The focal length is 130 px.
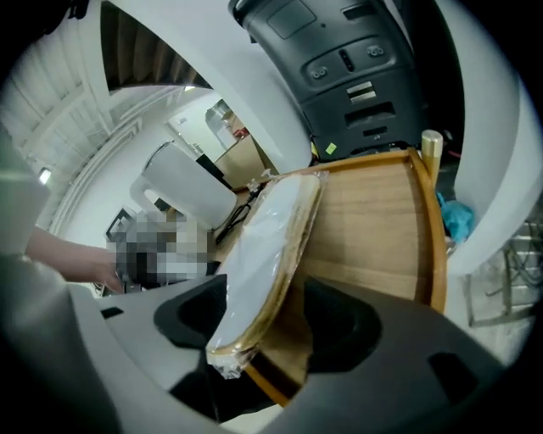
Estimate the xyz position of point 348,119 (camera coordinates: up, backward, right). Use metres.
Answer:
(0.404, -0.401, 0.340)

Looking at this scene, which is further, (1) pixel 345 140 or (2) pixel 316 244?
(1) pixel 345 140

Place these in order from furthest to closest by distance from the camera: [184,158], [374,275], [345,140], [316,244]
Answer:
[345,140] > [184,158] > [316,244] > [374,275]

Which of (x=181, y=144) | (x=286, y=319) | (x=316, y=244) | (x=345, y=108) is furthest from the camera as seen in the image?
(x=181, y=144)

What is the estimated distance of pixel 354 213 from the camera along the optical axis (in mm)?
129

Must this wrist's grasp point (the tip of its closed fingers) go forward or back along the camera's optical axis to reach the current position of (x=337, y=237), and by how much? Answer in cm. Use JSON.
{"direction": "forward", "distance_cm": 2.0}

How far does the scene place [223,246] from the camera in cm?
27.7

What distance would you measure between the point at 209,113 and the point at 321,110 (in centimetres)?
173.9

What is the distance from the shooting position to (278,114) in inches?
23.16

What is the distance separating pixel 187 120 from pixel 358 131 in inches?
145.34

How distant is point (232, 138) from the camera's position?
1.17m

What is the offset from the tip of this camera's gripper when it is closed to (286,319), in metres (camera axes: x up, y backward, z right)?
(-0.051, -0.002, 0.028)

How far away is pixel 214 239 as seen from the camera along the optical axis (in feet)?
1.07

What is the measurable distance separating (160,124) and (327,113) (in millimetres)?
3577

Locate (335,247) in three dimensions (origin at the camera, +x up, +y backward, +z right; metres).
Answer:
(-0.032, -0.123, 0.073)

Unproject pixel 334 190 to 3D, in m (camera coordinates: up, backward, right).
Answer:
(0.037, -0.166, 0.097)

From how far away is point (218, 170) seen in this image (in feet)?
2.04

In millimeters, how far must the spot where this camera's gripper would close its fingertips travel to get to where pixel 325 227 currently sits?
95

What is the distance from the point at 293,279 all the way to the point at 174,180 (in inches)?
13.10

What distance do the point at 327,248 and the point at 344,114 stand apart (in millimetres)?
583

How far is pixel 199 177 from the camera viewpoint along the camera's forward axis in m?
0.31

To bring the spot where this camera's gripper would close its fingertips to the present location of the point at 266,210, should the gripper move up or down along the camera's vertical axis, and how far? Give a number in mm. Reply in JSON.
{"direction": "up", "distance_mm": 60}

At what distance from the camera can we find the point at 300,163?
726mm

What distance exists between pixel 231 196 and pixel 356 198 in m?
0.33

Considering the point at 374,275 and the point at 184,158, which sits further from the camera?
the point at 184,158

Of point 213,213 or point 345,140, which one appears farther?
point 345,140

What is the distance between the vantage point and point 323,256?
0.13 meters
